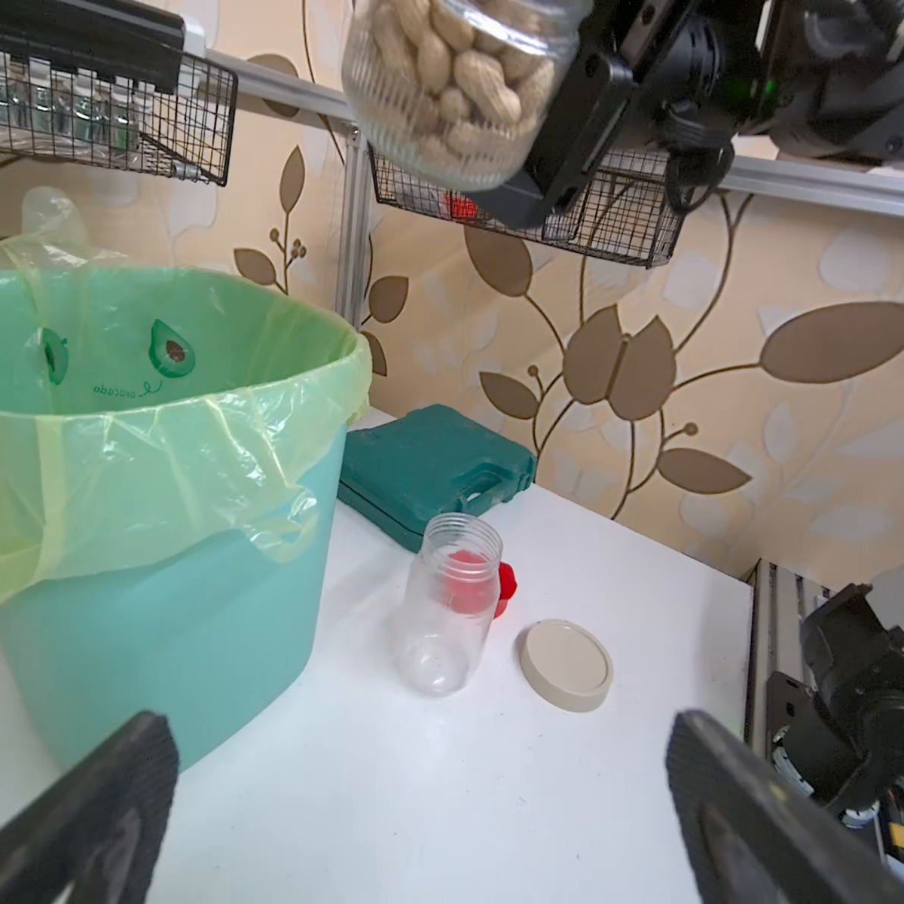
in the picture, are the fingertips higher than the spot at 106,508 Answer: No.
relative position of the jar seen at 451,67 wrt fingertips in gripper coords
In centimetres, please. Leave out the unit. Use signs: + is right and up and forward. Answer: (1.0, 12.1, 15.7)
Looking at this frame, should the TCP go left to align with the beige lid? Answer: No.
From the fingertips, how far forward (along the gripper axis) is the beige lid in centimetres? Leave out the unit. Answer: 25.2
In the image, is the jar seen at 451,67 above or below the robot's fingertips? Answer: Above.
